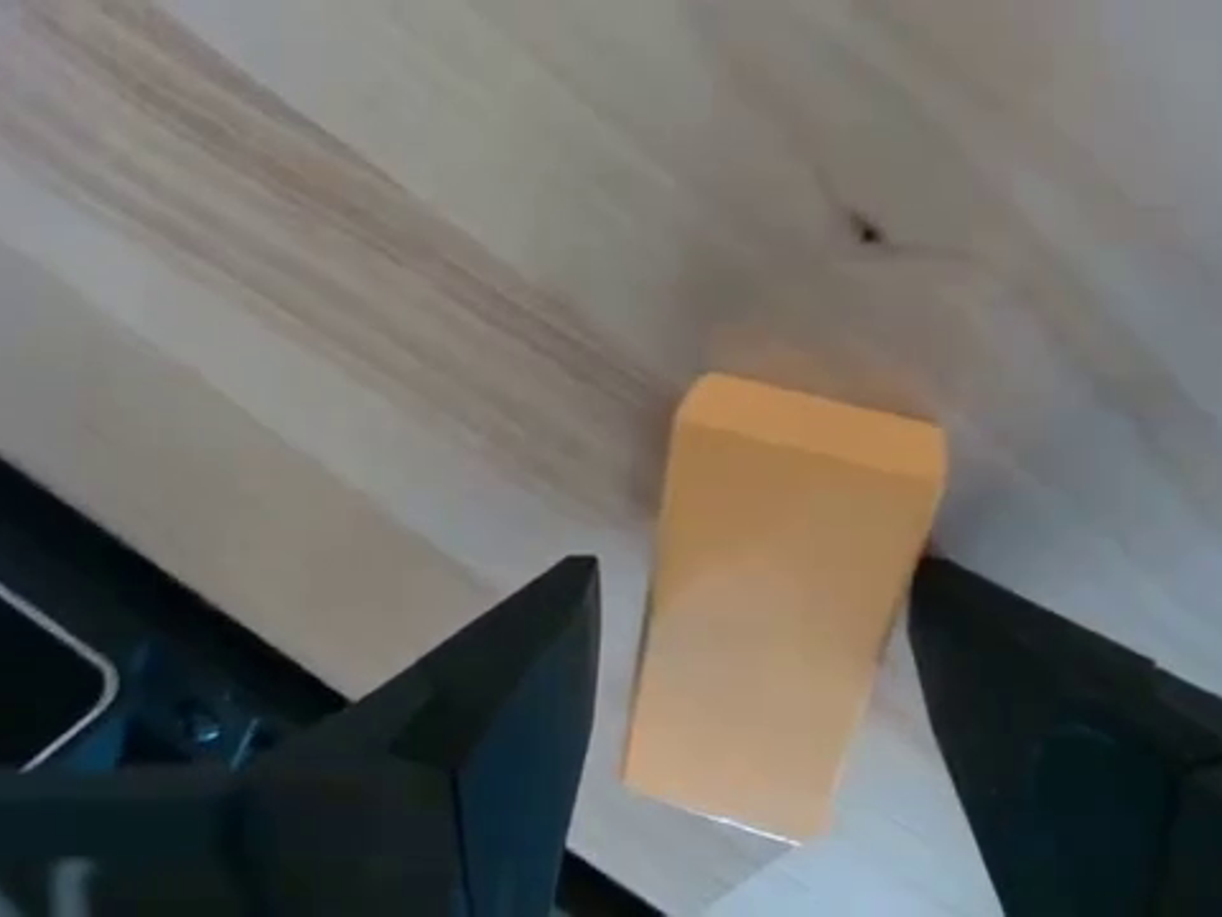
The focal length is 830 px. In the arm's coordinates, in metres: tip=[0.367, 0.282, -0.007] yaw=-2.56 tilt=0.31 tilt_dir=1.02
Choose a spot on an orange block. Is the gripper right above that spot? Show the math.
Orange block: at (780, 604)
Where the gripper would land: (766, 602)
Gap right in the image ≈ 0.003 m
Gap up in the image ≈ 0.006 m
Image right, in the arm's axes = (cos(yaw), sin(yaw)) = (cos(-2.56), sin(-2.56)) = (-0.836, -0.549)
Image up, in the arm's axes = (-sin(yaw), cos(yaw)) = (0.549, -0.836)
Move = gap right × image right + gap up × image up = 0.003 × (-0.836, -0.549) + 0.006 × (0.549, -0.836) = (0.001, -0.007) m
New position = tip + move = (0.367, 0.282) + (0.001, -0.007) = (0.368, 0.275) m
Distance to move = √(0.001² + (-0.007)²) = 0.007 m
Lined up (within 0.02 m)? 0.007 < 0.02, so yes
